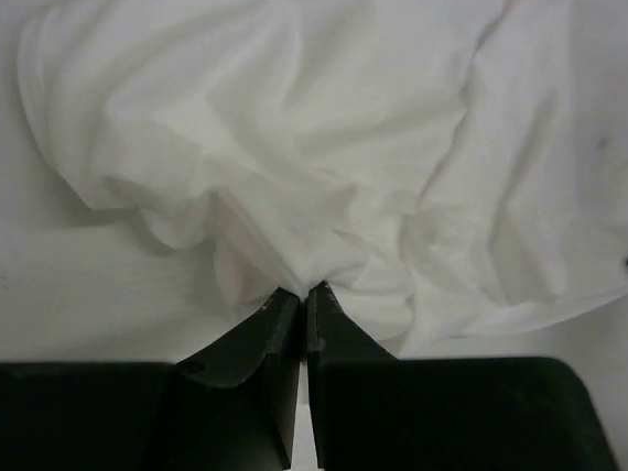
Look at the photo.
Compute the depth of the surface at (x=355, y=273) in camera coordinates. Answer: 0.192 metres.
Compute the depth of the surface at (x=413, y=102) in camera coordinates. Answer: 0.226 metres.
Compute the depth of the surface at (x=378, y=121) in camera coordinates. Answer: 0.217 metres.
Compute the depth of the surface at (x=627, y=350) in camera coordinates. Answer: 0.336 metres.
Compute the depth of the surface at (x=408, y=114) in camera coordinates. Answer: 0.225 metres.
